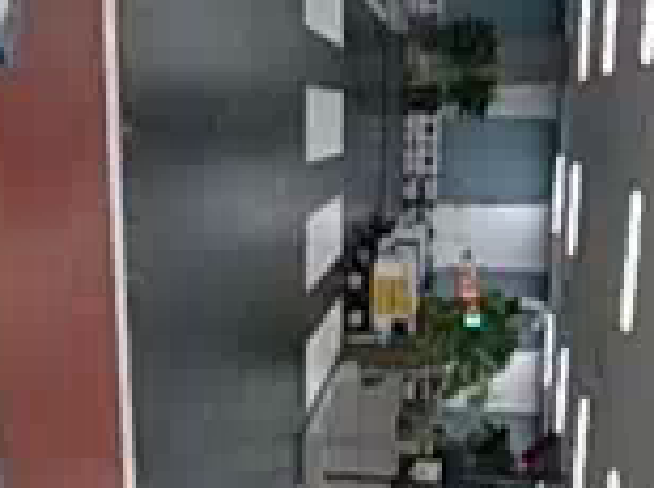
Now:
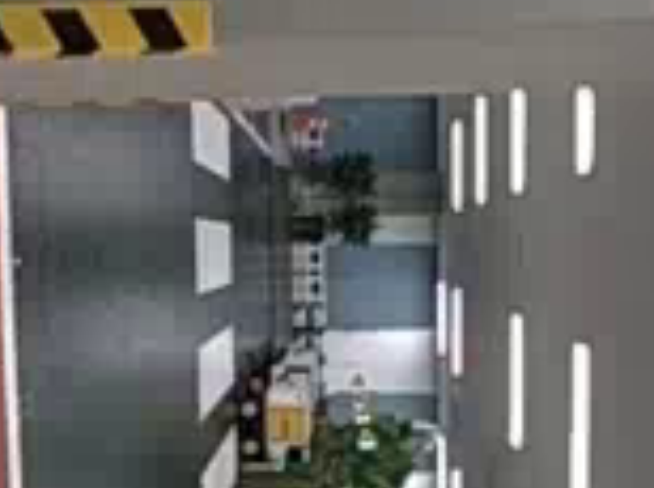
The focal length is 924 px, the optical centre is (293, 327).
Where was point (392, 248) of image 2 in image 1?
[511, 120]
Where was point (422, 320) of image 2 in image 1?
[537, 196]
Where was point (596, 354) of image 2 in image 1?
out of view
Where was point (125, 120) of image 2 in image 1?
out of view
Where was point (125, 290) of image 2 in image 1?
[232, 159]
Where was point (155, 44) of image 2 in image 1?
out of view
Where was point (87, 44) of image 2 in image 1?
out of view
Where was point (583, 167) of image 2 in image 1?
out of view
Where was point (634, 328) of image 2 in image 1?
out of view
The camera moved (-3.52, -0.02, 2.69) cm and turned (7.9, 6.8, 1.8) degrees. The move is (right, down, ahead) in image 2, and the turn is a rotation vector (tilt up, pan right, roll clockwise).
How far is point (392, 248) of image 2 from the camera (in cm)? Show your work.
In image 1: (511, 120)
Lens distortion: small
With the camera's turn undone = (511, 120) rotated by (-7.9, -6.8, -1.8) degrees = (390, 249)
Shift in x = 390 - 392 = -2 px, too small to triangulate
Depth by eye ≈ 1515.8 cm
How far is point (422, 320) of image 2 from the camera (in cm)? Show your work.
In image 1: (537, 196)
Lens distortion: small
With the camera's turn undone = (537, 196) rotated by (-7.9, -6.8, -1.8) degrees = (419, 320)
Shift in x = 419 - 422 = -3 px, too small to triangulate
Depth by eye ≈ 1513.1 cm
